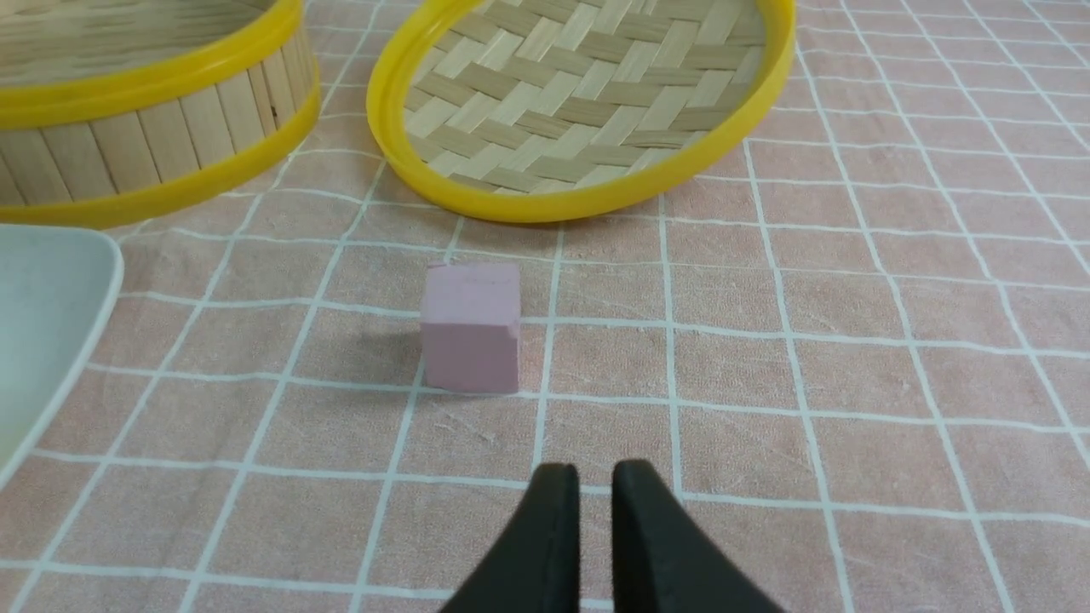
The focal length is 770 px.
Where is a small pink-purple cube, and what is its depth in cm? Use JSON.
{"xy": [472, 327], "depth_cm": 26.2}
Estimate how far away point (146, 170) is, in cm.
35.0
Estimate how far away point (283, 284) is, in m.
0.326
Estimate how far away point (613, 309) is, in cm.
31.7
